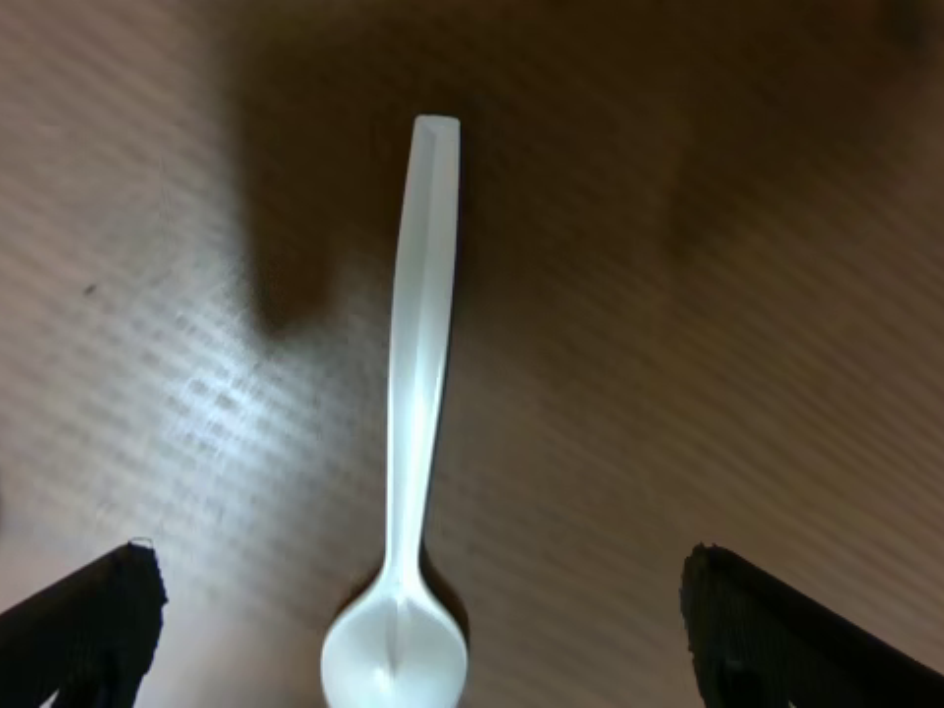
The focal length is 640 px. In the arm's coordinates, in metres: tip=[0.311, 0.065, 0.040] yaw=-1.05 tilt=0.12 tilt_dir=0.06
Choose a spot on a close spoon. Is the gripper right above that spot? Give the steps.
Close spoon: at (396, 648)
Where the gripper would land: (401, 430)
Error right in the picture ≈ -0.002 m
Error up in the picture ≈ -0.059 m
Picture right, in the arm's axes = (cos(yaw), sin(yaw)) = (cos(-1.05), sin(-1.05)) = (0.498, -0.867)
Picture up, in the arm's axes = (-sin(yaw), cos(yaw)) = (0.867, 0.498)
Move = error right × picture right + error up × picture up = -0.002 × (0.498, -0.867) + (-0.059) × (0.867, 0.498) = (-0.052, -0.028) m
Goal = tip + move = (0.311, 0.065) + (-0.052, -0.028) = (0.259, 0.037) m
Distance to move = √((-0.052)² + (-0.028)²) = 0.059 m
Lined up (within 0.02 m)? 0.059 ≥ 0.02, so no
